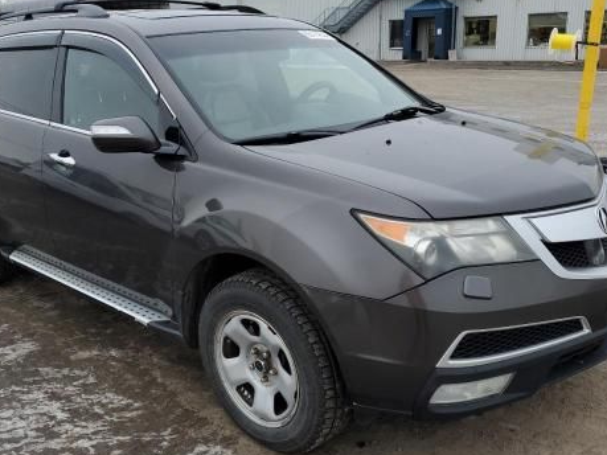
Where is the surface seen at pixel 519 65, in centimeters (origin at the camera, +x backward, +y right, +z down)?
(-3296, 983, -740)

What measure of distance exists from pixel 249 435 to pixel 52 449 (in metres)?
0.87

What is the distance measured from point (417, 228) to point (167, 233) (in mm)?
1212

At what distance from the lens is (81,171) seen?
362 cm

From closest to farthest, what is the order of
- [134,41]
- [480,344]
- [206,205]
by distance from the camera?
[480,344], [206,205], [134,41]

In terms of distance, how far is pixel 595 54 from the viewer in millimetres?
5895

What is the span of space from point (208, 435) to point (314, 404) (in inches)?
26.6

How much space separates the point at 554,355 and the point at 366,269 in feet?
2.54

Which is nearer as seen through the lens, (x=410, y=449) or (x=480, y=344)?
(x=480, y=344)

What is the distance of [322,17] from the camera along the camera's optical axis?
4460 centimetres

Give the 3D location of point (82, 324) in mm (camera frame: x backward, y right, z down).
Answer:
(-4360, -1389, 611)

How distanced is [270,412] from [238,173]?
40.0 inches

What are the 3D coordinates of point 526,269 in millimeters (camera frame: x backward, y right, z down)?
(-2552, 793, 149)

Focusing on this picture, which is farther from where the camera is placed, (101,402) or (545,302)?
(101,402)

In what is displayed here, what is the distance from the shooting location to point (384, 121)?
3.58m

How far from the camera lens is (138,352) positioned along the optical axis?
3975mm

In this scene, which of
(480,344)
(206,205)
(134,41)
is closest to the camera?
(480,344)

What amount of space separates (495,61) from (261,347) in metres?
35.6

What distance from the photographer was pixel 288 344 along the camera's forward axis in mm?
2751

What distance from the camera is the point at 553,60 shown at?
34581mm

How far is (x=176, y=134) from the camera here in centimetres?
321

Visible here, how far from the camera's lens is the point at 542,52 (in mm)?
35616

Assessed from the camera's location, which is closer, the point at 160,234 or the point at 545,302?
the point at 545,302
